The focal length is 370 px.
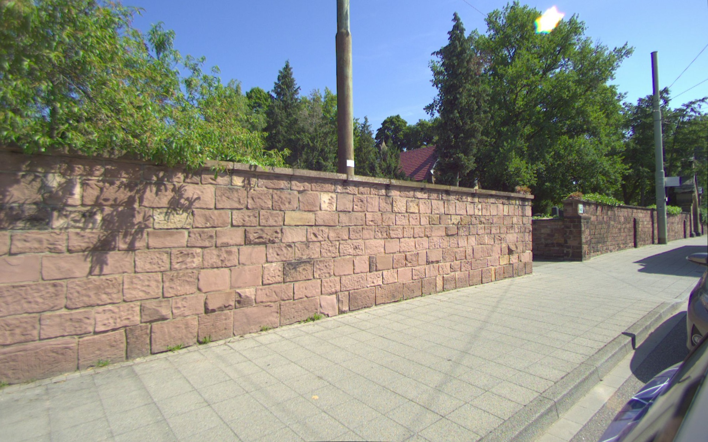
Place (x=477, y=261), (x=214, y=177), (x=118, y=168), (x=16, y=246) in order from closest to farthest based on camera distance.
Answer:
(x=16, y=246) < (x=118, y=168) < (x=214, y=177) < (x=477, y=261)

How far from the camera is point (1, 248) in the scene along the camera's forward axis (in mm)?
2949

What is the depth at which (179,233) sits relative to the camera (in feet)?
12.6

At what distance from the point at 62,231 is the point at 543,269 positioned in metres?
10.6

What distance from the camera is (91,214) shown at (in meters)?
3.33

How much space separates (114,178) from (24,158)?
2.13ft

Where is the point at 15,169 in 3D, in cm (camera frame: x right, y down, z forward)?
(-275, -37, 302)

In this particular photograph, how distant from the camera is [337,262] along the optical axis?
5.22 m

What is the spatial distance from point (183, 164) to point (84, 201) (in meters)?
0.92

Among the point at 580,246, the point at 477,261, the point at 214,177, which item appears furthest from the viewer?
the point at 580,246

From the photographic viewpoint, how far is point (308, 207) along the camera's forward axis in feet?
16.1

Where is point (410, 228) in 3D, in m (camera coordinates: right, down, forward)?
(1.05, 0.20, 6.22)

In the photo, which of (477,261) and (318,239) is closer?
(318,239)

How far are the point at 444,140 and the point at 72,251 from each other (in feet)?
55.2

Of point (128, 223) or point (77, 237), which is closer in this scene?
point (77, 237)

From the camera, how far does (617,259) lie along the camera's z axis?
12.6 metres

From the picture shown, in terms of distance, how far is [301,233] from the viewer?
4.81 m

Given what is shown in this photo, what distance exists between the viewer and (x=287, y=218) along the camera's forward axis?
4686 mm

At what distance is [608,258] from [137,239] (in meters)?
14.6

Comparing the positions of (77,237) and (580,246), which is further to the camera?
(580,246)

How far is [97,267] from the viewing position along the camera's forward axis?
11.1ft

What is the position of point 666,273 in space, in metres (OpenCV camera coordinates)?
(8.30, 1.42, 9.57)

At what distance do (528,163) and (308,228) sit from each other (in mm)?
25358
